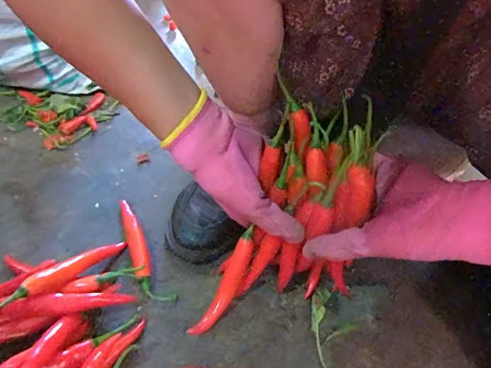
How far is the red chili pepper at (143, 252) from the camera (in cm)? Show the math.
Edges: (120, 201), (171, 301)
Physical size ≈ 12.2 cm
Size in the image = √((171 − 120)² + (301 − 201)²) = 112 px
Focal length ≈ 410 px
Distance = focal length × physical size / size in the image = 410 × 12.2 / 112 = 44.7 cm
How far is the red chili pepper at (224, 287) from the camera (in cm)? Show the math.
Edges: (254, 225), (194, 335)
Physical size ≈ 12.1 cm
Size in the image = √((254 − 194)² + (335 − 225)²) = 125 px
Distance = focal length × physical size / size in the image = 410 × 12.1 / 125 = 39.7 cm
